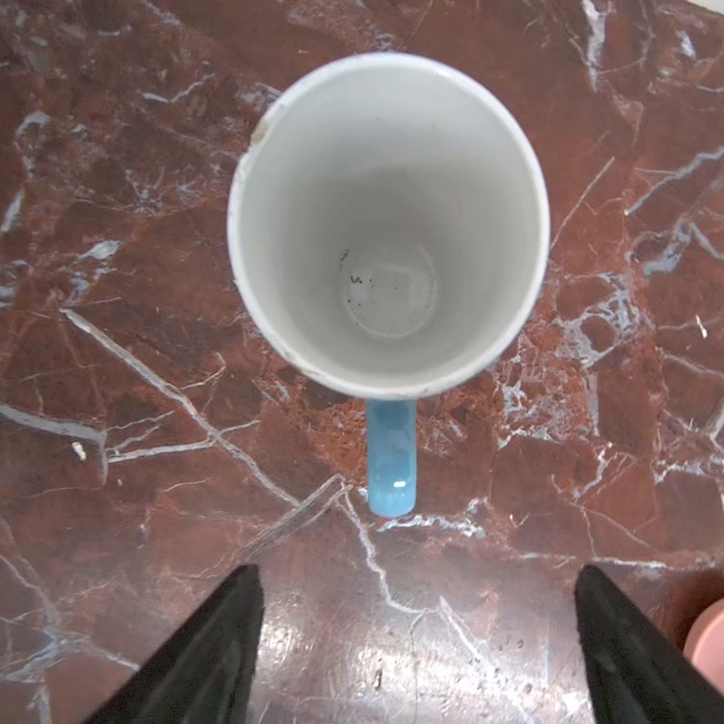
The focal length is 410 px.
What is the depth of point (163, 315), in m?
0.197
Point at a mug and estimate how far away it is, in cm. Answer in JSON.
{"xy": [379, 277], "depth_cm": 20.6}
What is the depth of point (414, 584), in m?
0.211
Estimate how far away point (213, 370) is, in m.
0.200
